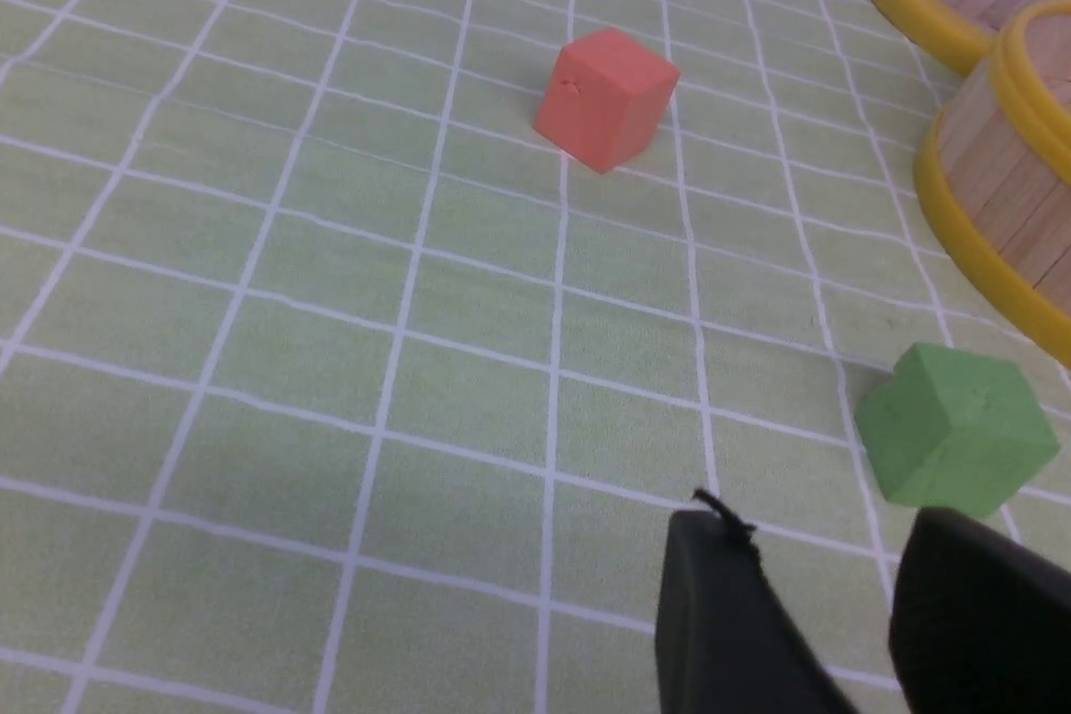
Input: Planning a pinch grasp on the green cube: how wide is it?
A: 1.4 inches
B: 2.1 inches
Output: B: 2.1 inches
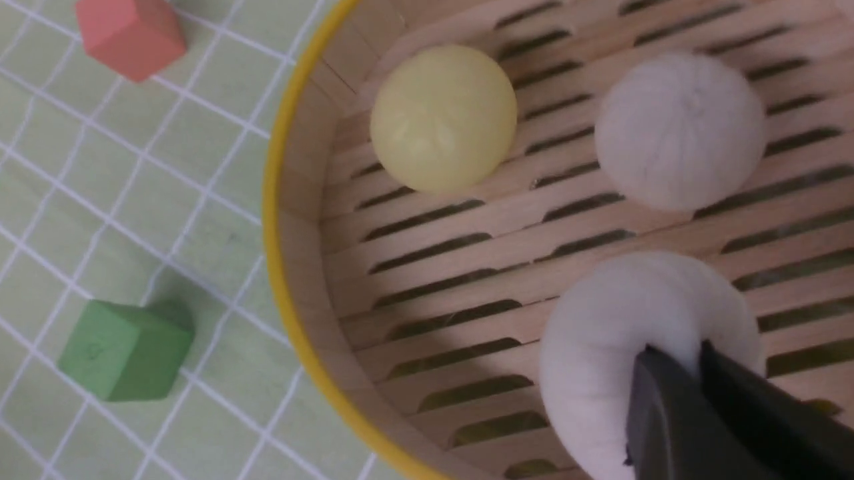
Input: Planning a pinch grasp on the yellow bun: how wide is it?
A: 4.4 inches
B: 2.2 inches
Output: B: 2.2 inches
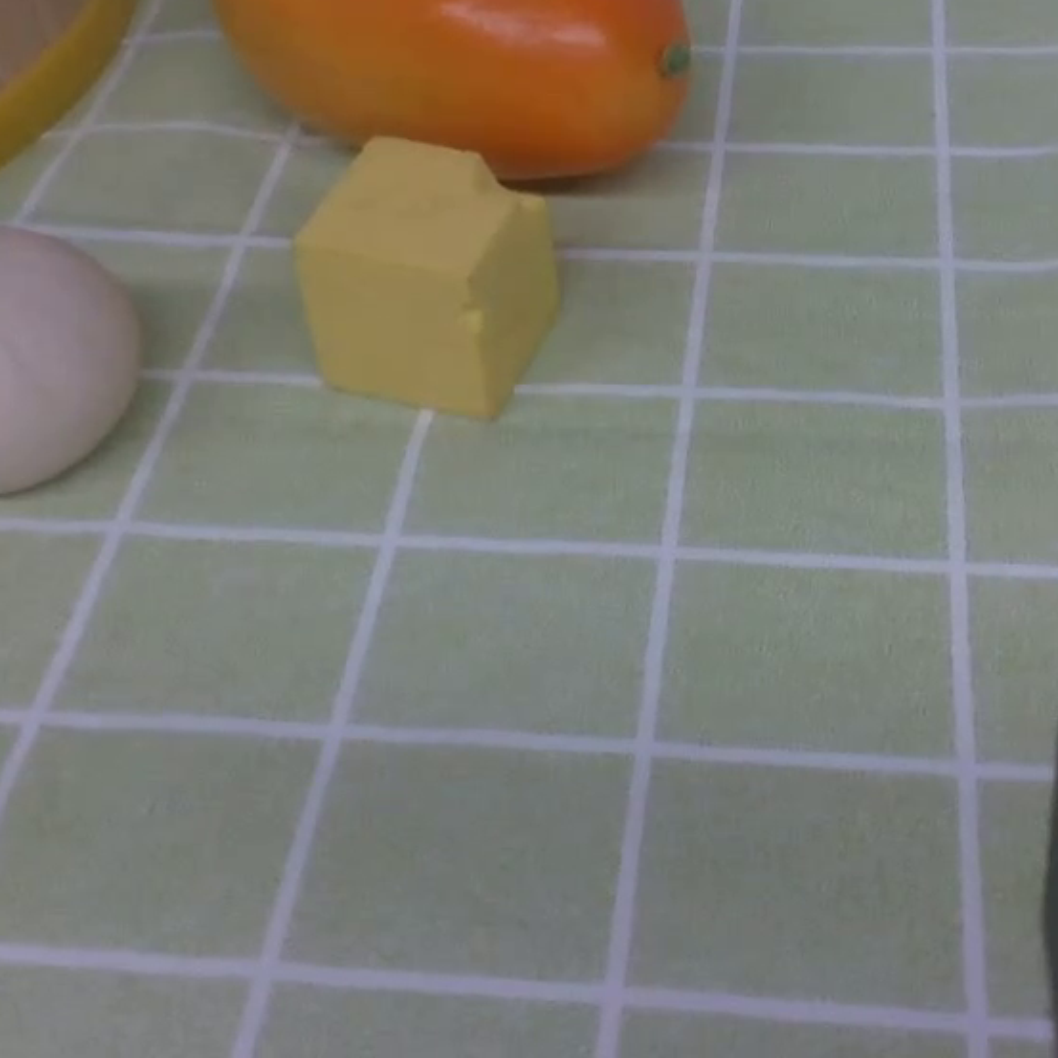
Input: Planning a pinch grasp on the yellow cube: how wide is it?
A: 1.5 inches
B: 2.1 inches
C: 4.1 inches
D: 2.9 inches
Output: B: 2.1 inches
